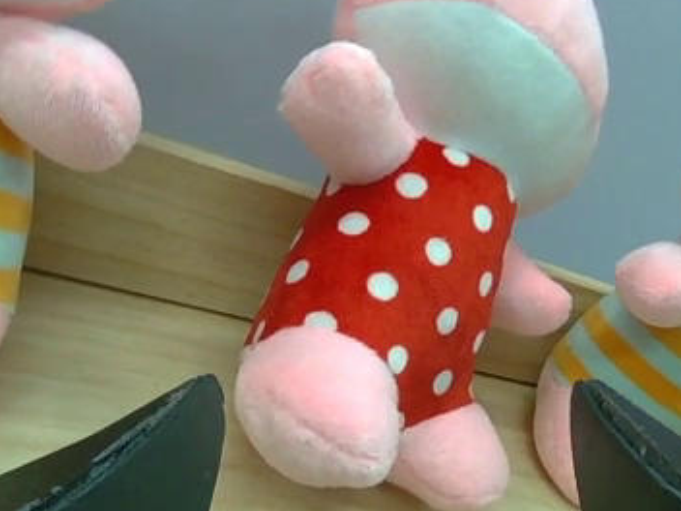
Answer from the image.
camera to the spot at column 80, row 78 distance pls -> Estimated at 0.160 m.
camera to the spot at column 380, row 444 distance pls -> Estimated at 0.180 m.
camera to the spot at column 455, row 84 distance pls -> Estimated at 0.215 m.
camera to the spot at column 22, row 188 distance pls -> Estimated at 0.193 m.
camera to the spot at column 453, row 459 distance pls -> Estimated at 0.215 m.
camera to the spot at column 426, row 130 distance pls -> Estimated at 0.222 m.
